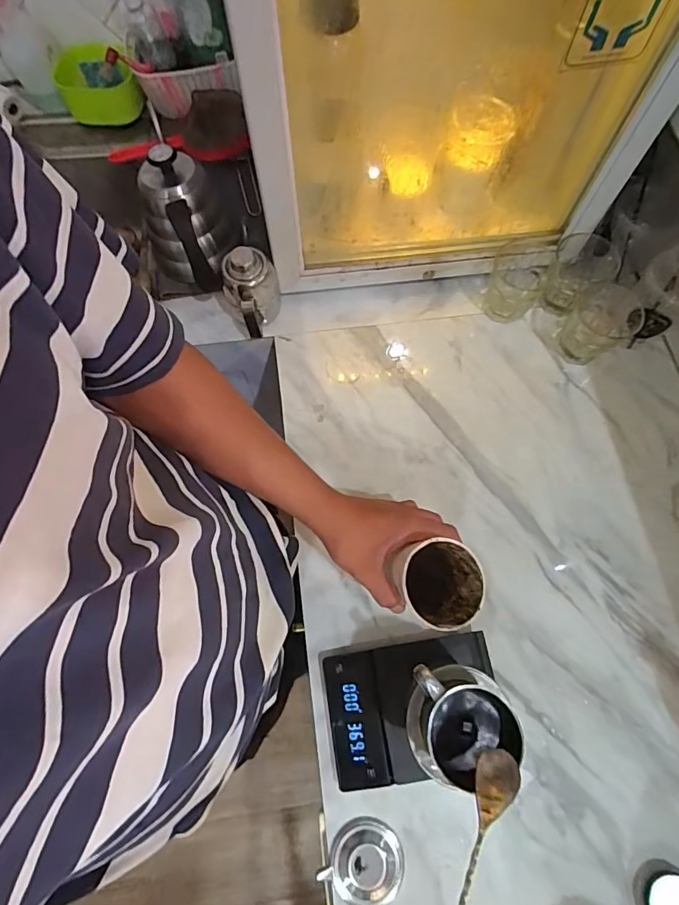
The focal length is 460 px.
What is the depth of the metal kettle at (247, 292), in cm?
62.1
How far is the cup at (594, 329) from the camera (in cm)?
62.4
